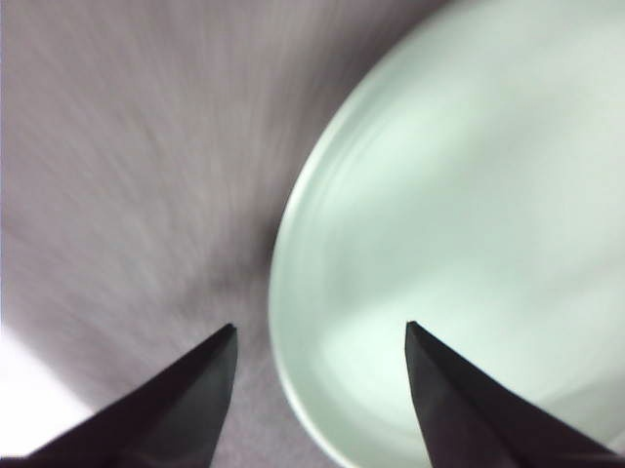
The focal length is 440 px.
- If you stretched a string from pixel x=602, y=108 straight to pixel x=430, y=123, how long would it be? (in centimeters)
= 6.9
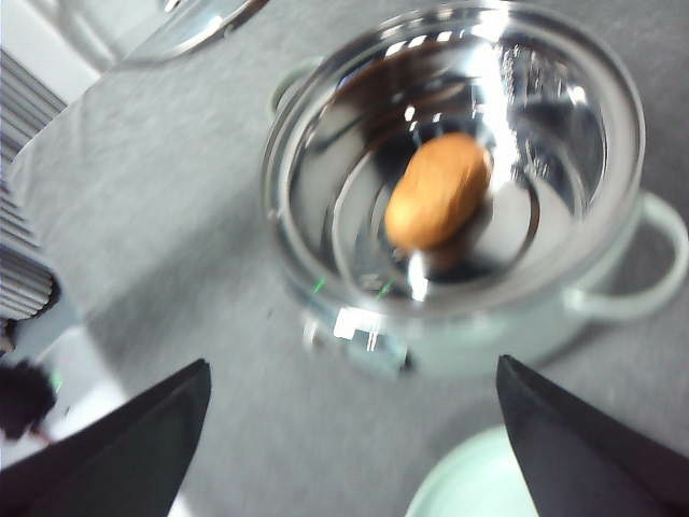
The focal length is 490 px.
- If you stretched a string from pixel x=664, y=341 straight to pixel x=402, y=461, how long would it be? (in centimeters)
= 20.5
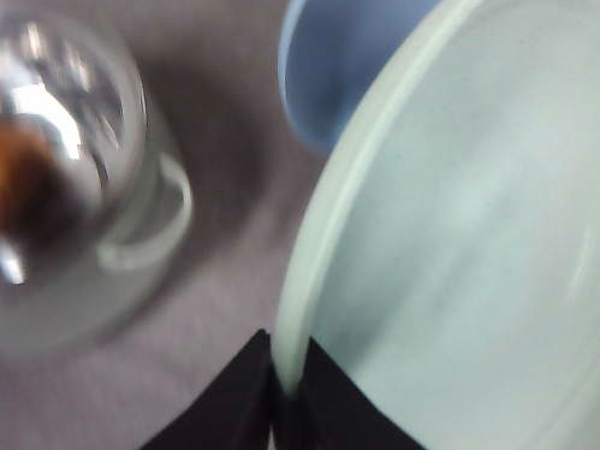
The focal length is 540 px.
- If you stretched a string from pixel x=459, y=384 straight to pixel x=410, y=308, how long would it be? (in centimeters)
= 4.0
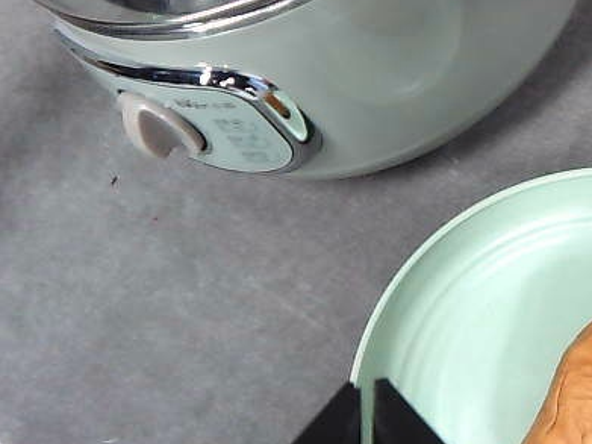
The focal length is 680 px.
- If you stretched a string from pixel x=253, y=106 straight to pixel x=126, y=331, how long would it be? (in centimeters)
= 16.9
